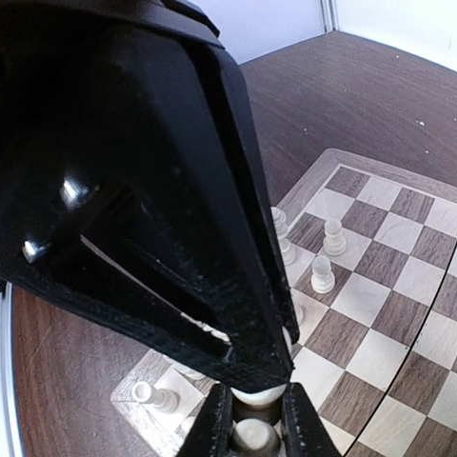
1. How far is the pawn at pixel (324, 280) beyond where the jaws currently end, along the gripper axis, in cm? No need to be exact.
11
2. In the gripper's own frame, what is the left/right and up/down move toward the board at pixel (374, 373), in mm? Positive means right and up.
(+69, -57)
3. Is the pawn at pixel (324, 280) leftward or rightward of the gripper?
right
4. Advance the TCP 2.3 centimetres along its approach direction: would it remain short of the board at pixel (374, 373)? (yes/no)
Yes.
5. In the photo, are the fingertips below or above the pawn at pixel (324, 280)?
Below.
